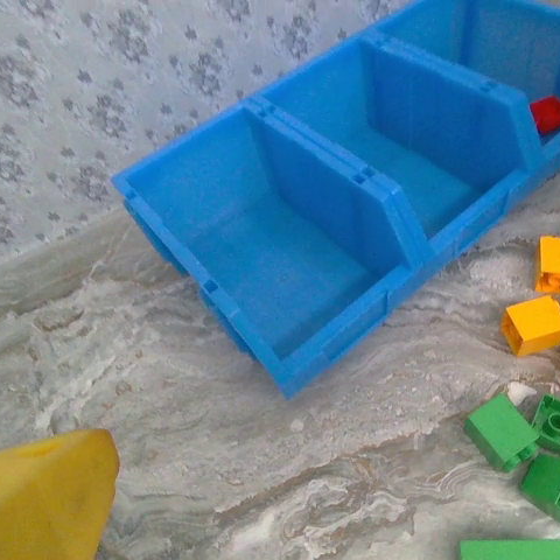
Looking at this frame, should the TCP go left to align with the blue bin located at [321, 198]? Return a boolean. True
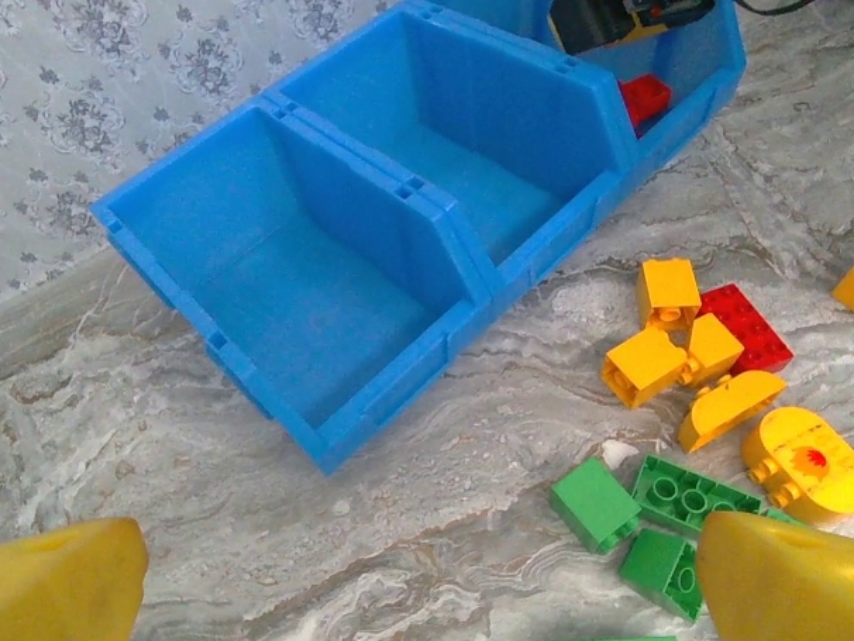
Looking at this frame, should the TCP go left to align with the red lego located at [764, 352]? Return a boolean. False
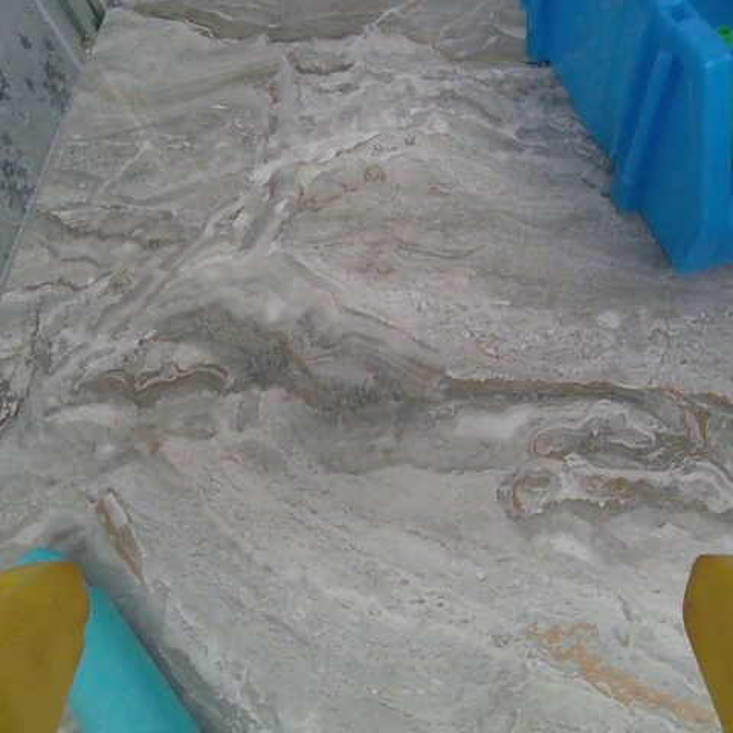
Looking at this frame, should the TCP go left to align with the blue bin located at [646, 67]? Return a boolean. False
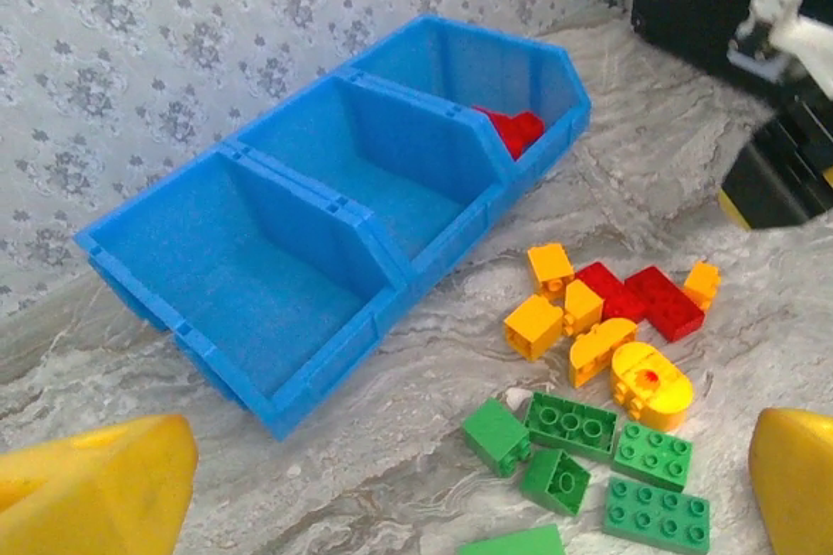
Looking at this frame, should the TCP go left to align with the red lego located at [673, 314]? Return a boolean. False
